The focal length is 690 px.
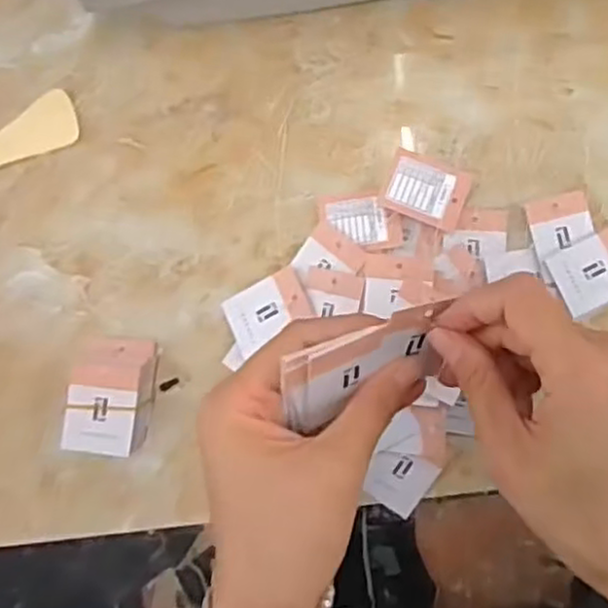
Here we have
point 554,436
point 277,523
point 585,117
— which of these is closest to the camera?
point 554,436

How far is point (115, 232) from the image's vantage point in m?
0.45

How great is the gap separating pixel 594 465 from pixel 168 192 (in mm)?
304

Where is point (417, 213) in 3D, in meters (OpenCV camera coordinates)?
(0.068, -0.054, 0.403)

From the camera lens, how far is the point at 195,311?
0.44 metres

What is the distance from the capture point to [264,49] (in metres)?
0.43

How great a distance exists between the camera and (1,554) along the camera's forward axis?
479mm

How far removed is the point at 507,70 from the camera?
0.40 m

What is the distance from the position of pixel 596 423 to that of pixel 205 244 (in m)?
0.27

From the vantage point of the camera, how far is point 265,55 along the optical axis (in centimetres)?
42.8

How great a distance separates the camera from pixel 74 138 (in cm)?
45.4

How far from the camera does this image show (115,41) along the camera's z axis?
448 mm

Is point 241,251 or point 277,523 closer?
point 277,523

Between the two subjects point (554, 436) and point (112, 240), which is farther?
point (112, 240)

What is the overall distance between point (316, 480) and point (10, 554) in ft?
0.91

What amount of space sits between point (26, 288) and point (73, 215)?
0.168 ft

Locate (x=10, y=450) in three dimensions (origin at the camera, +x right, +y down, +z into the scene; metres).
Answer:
(-0.167, 0.081, 0.466)

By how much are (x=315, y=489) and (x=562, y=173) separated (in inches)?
9.48

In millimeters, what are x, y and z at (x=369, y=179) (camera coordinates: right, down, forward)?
(41, -78, 424)

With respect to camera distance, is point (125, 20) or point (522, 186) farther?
point (125, 20)

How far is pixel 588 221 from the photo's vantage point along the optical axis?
0.39m

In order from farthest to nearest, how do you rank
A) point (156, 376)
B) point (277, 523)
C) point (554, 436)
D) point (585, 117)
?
point (156, 376)
point (585, 117)
point (277, 523)
point (554, 436)

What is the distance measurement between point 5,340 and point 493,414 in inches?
12.62
